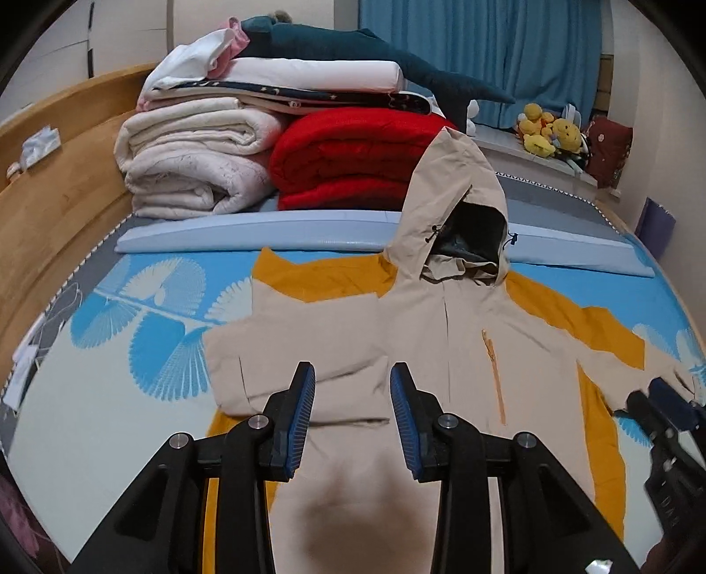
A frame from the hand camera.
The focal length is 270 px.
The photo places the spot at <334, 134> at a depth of 509 millimeters.
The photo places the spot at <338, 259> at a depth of 530 millimeters.
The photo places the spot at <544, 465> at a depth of 53 millimeters.
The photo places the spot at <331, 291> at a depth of 461 millimeters.
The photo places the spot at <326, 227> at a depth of 576 millimeters.
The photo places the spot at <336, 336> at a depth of 360 millimeters.
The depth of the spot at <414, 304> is 435 millimeters.
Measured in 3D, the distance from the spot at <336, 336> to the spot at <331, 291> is 119 millimeters.
